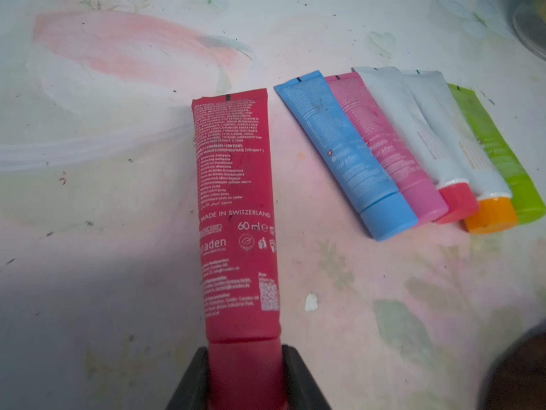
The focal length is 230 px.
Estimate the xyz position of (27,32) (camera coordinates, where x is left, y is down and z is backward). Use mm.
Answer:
(191, -125, -162)

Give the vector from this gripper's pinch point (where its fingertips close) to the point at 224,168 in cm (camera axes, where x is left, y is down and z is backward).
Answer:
(1.1, -6.9, -0.9)

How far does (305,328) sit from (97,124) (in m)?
0.191

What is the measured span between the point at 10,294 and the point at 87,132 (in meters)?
0.101

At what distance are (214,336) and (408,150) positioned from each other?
0.616ft

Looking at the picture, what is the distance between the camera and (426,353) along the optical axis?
158mm

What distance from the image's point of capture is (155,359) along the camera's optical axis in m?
0.113

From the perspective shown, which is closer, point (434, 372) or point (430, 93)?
point (434, 372)

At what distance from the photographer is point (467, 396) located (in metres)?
0.156

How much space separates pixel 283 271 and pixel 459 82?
0.298m

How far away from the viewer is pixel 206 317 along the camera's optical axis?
3.07 inches

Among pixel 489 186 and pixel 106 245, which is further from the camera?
pixel 489 186

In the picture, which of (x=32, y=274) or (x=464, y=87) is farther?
(x=464, y=87)

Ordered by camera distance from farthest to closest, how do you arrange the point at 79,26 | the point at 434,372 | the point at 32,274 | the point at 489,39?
the point at 489,39 → the point at 79,26 → the point at 434,372 → the point at 32,274

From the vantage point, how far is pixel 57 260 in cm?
11.6

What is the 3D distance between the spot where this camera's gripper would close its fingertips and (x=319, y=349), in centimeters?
6.7

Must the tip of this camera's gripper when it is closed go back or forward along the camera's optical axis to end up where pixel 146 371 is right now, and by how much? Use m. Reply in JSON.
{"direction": "forward", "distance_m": 0.018}

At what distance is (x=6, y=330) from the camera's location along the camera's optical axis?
9.9cm

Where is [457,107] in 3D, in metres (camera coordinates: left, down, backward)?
(-0.165, -0.083, -0.233)

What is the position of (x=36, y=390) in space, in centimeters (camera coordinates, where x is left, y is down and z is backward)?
(11.4, 8.4, -9.4)

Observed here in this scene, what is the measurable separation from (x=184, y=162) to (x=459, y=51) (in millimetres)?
361

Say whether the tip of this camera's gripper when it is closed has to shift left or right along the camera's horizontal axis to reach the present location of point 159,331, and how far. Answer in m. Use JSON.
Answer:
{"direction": "left", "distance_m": 0.052}

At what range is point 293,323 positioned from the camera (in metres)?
0.141

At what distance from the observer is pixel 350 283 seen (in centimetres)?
16.2

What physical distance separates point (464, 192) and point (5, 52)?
34.9 cm

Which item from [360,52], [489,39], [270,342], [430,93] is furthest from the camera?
[489,39]

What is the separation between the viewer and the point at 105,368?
0.347ft
